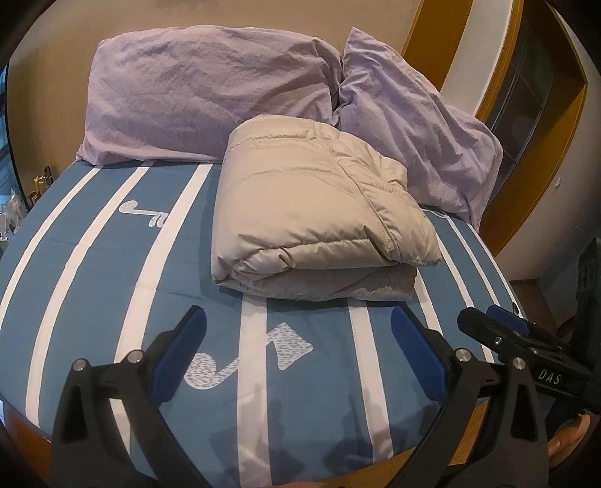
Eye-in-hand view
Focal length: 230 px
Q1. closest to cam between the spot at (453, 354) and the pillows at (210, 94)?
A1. spot at (453, 354)

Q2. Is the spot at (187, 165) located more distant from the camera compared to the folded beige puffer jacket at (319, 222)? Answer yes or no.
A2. Yes.

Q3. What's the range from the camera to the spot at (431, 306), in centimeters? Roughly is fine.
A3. 32

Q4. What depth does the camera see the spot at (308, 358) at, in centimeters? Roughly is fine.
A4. 22

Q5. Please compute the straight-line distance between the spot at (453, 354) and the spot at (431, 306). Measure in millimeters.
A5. 302

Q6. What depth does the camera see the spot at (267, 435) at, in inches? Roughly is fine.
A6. 6

